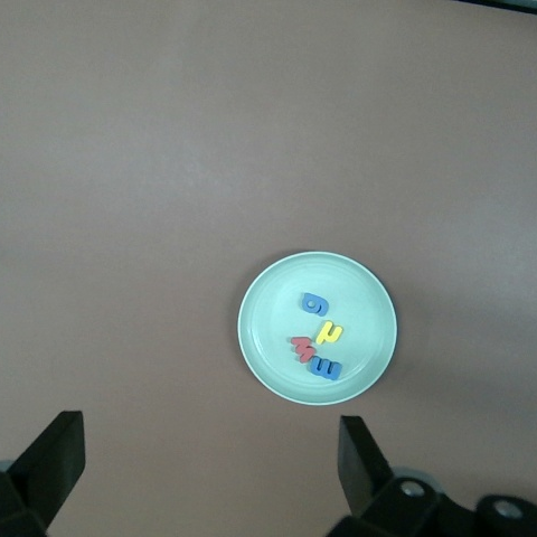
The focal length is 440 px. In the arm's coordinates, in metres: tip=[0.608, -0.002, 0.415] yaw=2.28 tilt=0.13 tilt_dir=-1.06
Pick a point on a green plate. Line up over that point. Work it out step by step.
Green plate: pixel (274, 316)
Going straight down, the gripper lands at: (272, 299)
Error right in the image ~ 0.003 m
Error up in the image ~ -0.021 m
Image right, in the arm's axes = (cos(yaw), sin(yaw)) = (cos(2.28), sin(2.28)) = (-0.651, 0.759)
Image up, in the arm's axes = (-sin(yaw), cos(yaw)) = (-0.759, -0.651)
Move = error right * image right + error up * image up = 0.003 * (-0.651, 0.759) + (-0.021) * (-0.759, -0.651) = (0.014, 0.016) m
Target = tip + move = (0.608, -0.002) + (0.014, 0.016) = (0.622, 0.014) m
Distance to move = sqrt(0.014**2 + 0.016**2) = 0.021 m
Lined up already (within 0.02 m)? 0.021 >= 0.02, so no
